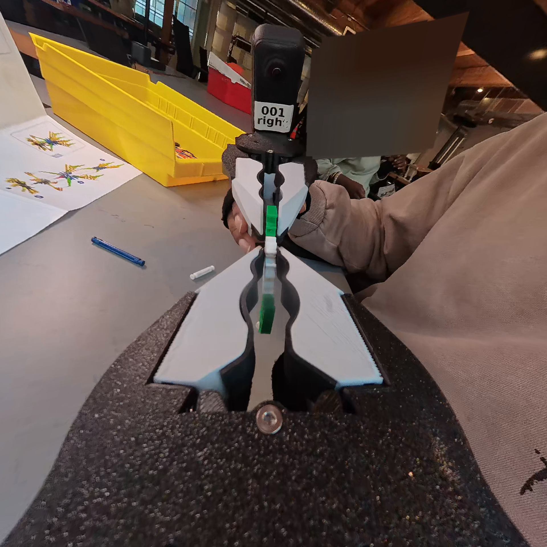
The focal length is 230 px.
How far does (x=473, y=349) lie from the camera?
0.634 ft

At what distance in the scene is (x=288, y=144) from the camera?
0.791 feet

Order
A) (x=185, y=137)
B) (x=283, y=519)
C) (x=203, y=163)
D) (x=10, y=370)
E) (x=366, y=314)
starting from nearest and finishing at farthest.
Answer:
(x=283, y=519)
(x=366, y=314)
(x=10, y=370)
(x=203, y=163)
(x=185, y=137)

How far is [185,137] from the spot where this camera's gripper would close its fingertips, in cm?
52.0

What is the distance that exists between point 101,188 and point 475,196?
46.7 centimetres

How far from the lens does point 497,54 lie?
3.224 m

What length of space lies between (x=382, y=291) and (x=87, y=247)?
35.2 centimetres

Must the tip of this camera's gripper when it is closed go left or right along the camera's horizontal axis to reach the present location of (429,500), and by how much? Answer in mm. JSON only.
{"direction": "right", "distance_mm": 28}

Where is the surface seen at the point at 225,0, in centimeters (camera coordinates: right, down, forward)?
(-103.7, -585.2, 492.9)

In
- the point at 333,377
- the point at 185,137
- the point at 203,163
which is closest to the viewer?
the point at 333,377

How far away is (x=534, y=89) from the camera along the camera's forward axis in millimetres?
3388

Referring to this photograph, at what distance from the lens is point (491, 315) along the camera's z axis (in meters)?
0.197

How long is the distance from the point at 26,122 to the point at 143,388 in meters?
0.470

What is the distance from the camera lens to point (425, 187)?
34.6 centimetres

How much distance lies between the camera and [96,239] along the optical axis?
0.233 metres

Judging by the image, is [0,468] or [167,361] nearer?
[167,361]

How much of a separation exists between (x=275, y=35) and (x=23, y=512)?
0.328 metres

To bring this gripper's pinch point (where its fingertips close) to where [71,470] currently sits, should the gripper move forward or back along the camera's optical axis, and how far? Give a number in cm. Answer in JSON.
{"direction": "back", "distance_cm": 10.5}

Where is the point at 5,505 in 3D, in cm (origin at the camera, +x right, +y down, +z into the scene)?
(-12.1, 10.5, 10.3)

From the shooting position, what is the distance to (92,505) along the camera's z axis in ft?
0.132

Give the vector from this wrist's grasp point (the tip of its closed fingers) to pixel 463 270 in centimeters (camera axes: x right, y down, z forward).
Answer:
(19.2, 1.2, 8.0)

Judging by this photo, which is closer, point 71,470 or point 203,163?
point 71,470

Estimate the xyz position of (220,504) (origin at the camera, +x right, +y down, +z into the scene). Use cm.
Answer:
(-0.9, 4.1, 4.0)

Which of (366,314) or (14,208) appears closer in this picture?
(366,314)

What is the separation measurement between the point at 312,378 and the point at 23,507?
5.98 inches

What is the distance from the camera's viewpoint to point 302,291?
0.098 meters

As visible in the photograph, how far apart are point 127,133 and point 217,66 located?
1.166 meters
